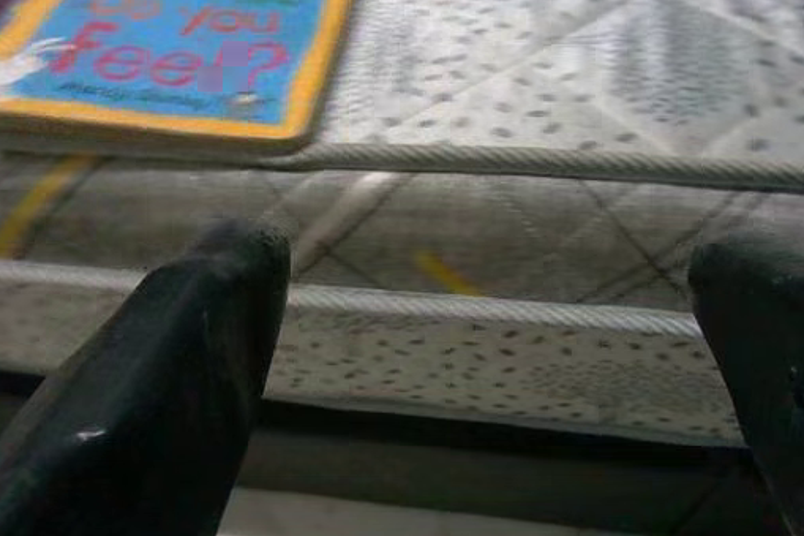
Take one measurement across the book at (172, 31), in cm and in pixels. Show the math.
Physical size ≈ 16.6 cm
Edges: (6, 14), (335, 49)
Size in the image = √((335 − 6)² + (49 − 14)²) = 331 px
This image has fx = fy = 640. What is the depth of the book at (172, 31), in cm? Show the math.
Distance = focal length × physical size / size in the image = 640 × 16.6 / 331 = 32.1 cm
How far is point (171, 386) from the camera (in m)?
0.062
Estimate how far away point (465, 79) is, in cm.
31.0
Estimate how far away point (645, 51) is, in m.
0.311
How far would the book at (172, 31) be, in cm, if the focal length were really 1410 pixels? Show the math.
Distance = focal length × physical size / size in the image = 1410 × 16.6 / 331 = 70.7 cm
